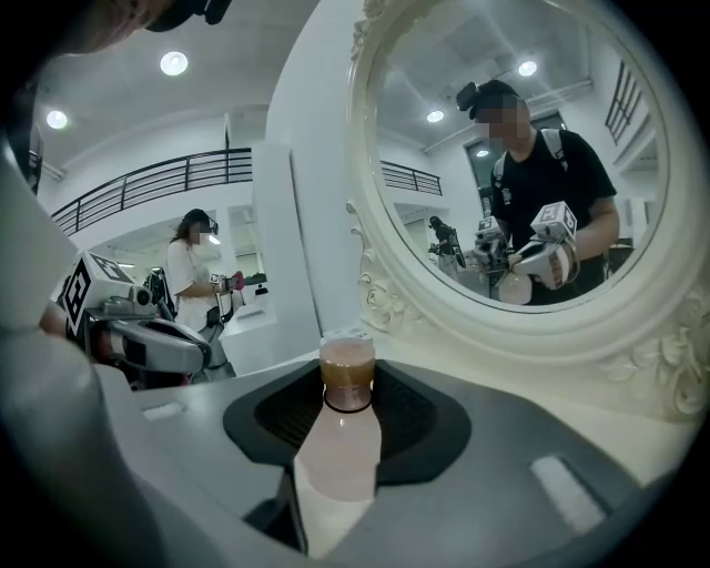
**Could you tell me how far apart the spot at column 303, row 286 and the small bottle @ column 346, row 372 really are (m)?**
0.97 m

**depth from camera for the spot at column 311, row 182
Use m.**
0.69 m

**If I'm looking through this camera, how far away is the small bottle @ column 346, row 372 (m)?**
0.08 m

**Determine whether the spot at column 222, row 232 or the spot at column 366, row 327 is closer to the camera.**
The spot at column 366, row 327

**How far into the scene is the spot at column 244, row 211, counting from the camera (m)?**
2.76 m

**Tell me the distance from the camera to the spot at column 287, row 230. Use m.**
0.94 m

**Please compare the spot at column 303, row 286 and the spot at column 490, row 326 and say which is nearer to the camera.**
The spot at column 490, row 326

